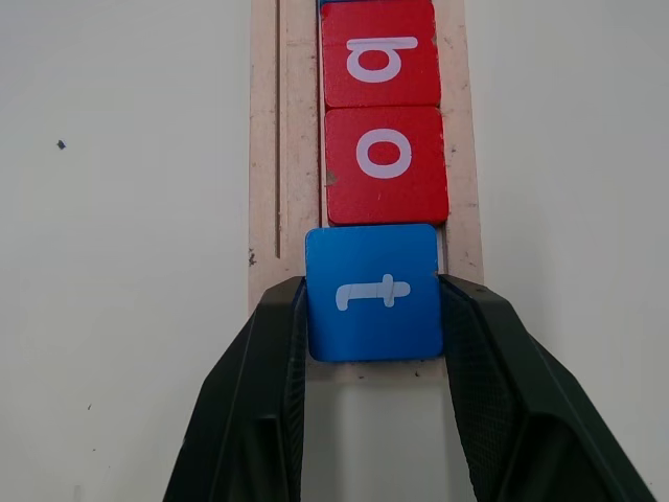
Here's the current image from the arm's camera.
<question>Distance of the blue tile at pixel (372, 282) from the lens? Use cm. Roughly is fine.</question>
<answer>9 centimetres</answer>
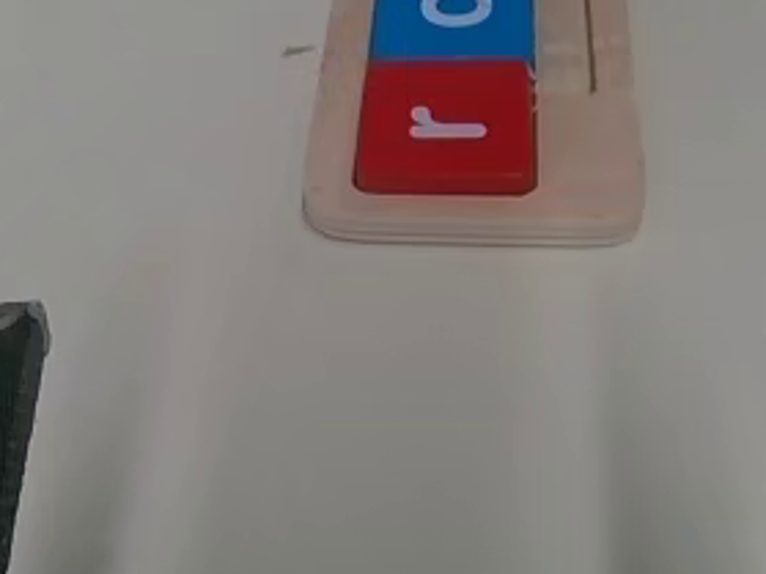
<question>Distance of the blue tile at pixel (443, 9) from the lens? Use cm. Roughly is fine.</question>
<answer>21 centimetres</answer>
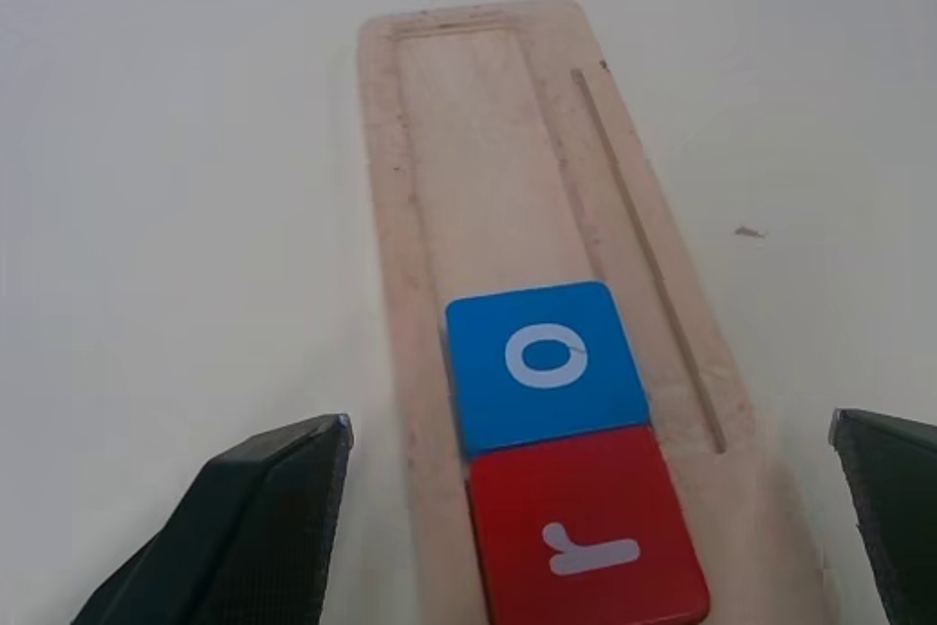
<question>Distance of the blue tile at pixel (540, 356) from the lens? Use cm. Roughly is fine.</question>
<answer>13 centimetres</answer>
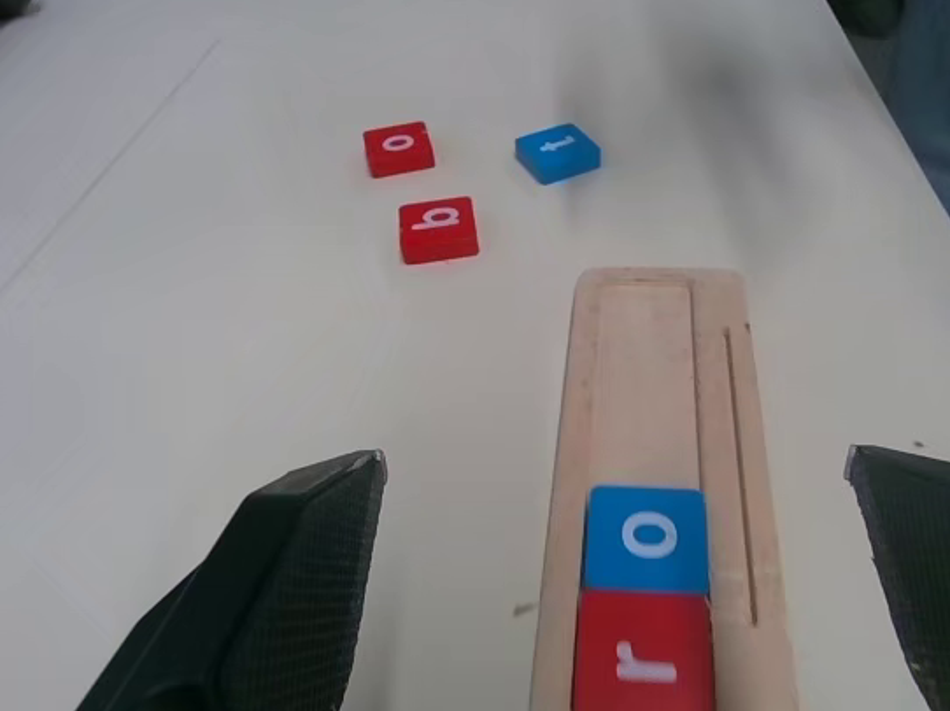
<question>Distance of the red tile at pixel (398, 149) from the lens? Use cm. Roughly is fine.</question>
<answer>29 centimetres</answer>
